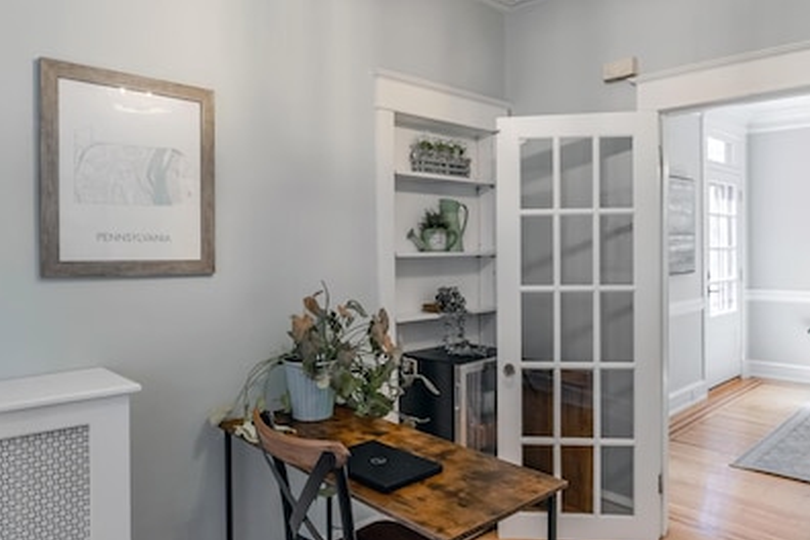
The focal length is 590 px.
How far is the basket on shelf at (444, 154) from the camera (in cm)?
315.6
